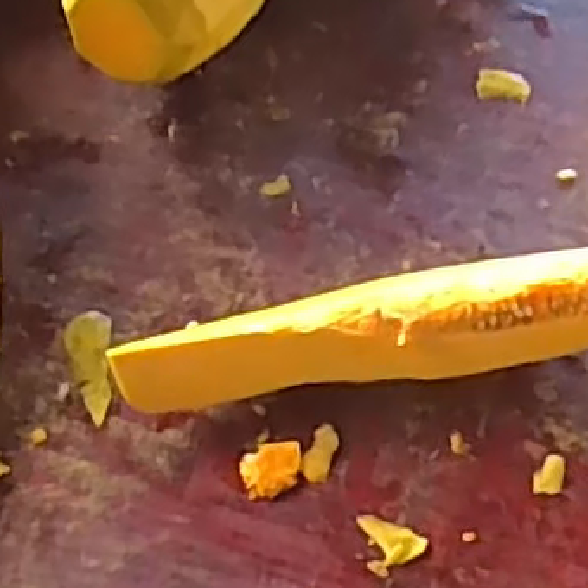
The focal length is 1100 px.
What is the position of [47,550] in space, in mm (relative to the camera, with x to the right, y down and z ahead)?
(-128, 134, 572)

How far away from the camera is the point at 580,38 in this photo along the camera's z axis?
741 mm

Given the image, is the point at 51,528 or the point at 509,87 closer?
the point at 51,528

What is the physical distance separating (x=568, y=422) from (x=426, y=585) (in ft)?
0.40

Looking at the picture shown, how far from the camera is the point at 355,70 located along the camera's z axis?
0.73 meters

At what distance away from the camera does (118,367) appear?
0.58 m

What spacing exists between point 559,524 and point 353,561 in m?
0.11

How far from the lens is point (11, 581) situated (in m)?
0.56

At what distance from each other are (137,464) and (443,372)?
173mm

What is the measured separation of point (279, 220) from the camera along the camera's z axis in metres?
0.67

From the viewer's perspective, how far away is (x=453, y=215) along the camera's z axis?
0.67m

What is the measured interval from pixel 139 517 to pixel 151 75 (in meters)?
0.26

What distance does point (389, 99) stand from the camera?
71.6 cm

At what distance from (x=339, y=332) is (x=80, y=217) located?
190mm

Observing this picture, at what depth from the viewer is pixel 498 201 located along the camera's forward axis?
678 millimetres

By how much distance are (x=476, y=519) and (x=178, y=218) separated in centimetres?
25.0

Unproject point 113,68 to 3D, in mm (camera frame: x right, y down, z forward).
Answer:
(-107, -133, 646)

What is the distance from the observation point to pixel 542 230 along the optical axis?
0.67m

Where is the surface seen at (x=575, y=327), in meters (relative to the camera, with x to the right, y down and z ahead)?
(0.152, 0.018, 0.600)
